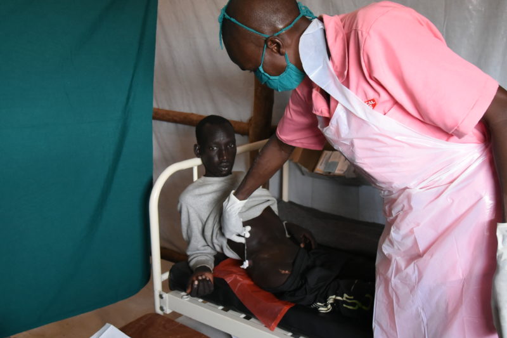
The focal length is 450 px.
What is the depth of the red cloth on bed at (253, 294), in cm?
172.0
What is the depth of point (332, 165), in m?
2.238
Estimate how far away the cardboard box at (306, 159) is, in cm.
236.3
